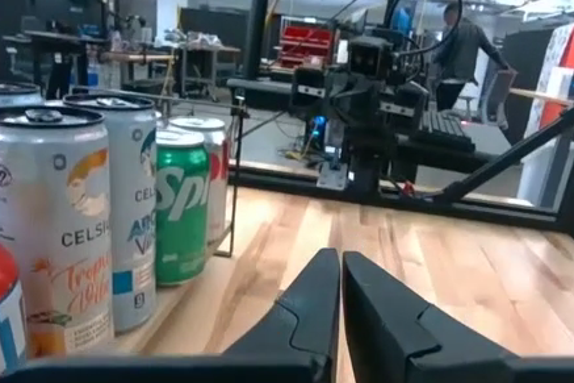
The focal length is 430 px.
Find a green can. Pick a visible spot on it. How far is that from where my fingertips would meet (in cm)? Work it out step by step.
Where the fingertips would meet: at (341, 268), depth: about 11.0 cm
Green can: at (183, 167), depth: about 33.7 cm
Forward = object depth - fingertip depth = 33.7 - 11.0 = 22.7 cm
Right of the fingertips: about -10.4 cm
Down from the fingertips: about -3.9 cm
Distance = sqrt(forward^2 + right^2 + down^2) = sqrt(22.7^2 + (-10.4)^2 + (-3.9)^2) = 25.3 cm
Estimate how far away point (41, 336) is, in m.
0.224
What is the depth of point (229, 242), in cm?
52.0
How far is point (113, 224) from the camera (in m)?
0.274
